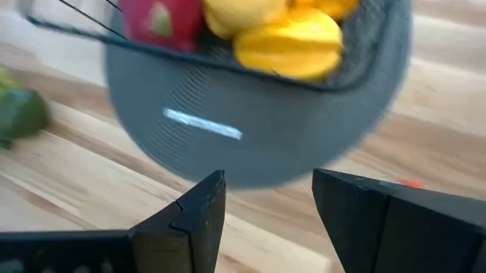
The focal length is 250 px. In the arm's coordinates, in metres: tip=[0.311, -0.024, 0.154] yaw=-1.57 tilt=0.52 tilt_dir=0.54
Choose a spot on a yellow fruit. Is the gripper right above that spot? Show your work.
Yellow fruit: at (291, 48)
Spot straight below the gripper: (301, 166)
Offset right in the image ≈ -0.006 m
Offset up in the image ≈ 0.122 m
Image right, in the arm's axes = (cos(yaw), sin(yaw)) = (cos(-1.57), sin(-1.57)) = (0.001, -1.000)
Image up, in the arm's axes = (-sin(yaw), cos(yaw)) = (1.000, 0.001)
Move = offset right * image right + offset up * image up = -0.006 * (0.001, -1.000) + 0.122 * (1.000, 0.001) = (0.122, 0.006) m
Target = tip + move = (0.311, -0.024) + (0.122, 0.006) = (0.433, -0.018) m
Distance to move = sqrt(0.122^2 + 0.006^2) = 0.122 m
Lined up (within 0.02 m)? 0.122 >= 0.02, so no
